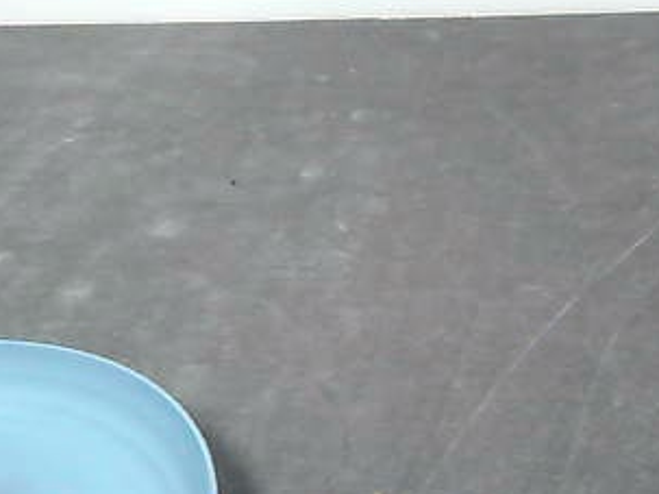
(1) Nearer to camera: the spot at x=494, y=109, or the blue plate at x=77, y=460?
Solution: blue plate at x=77, y=460
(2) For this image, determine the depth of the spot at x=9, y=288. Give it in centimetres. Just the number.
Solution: 42.6
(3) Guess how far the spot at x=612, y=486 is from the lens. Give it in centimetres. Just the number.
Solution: 29.6
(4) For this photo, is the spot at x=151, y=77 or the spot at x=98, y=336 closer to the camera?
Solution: spot at x=98, y=336
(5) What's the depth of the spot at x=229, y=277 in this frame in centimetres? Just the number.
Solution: 42.3
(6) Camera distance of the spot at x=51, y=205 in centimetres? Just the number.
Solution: 49.4
